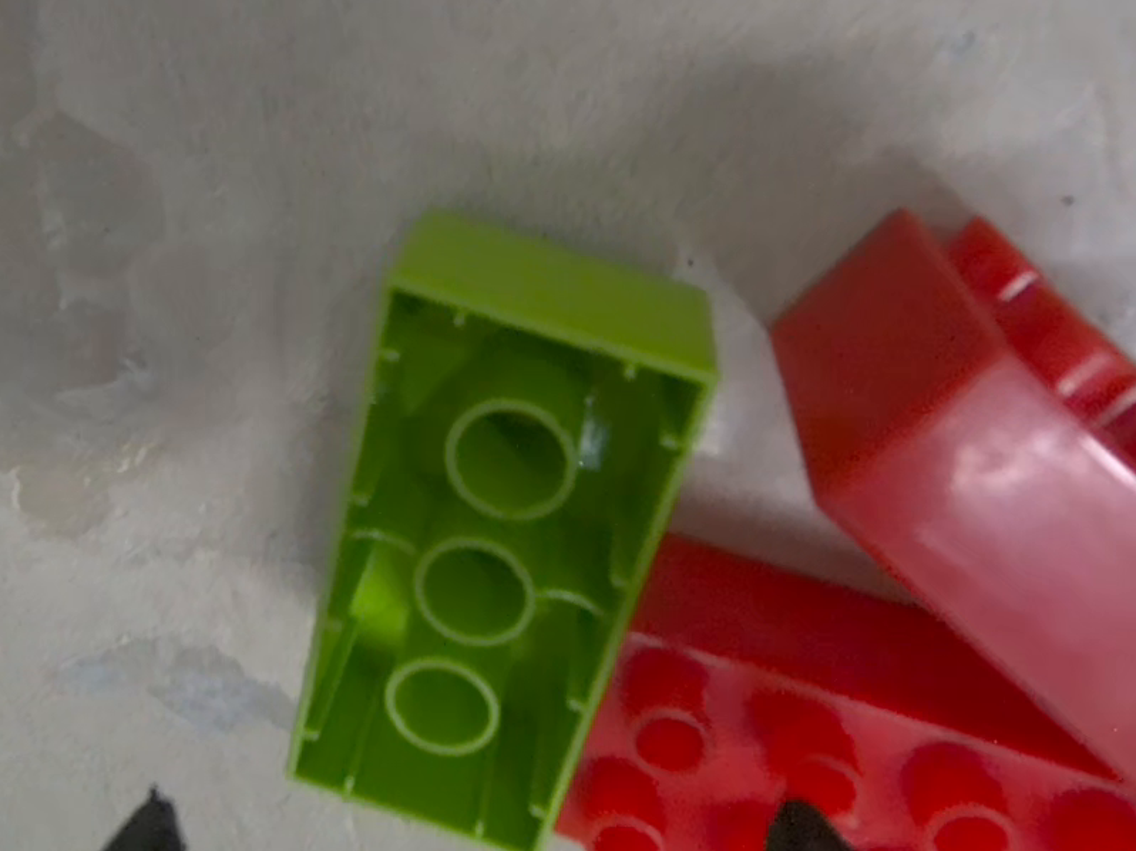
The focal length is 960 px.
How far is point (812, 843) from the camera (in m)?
0.084
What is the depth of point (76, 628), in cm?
14.3
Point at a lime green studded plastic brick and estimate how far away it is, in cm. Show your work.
Location: (547, 356)
Edge pixels: (349, 485), (640, 582)
Size in pixels = sqrt((640 - 349)**2 + (582 - 485)**2) = 307 px
Real size ~ 3.0 cm
Depth = focal length * real size / size in pixels = 960 * 3.0 / 307 = 9.4 cm
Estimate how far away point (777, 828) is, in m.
0.090
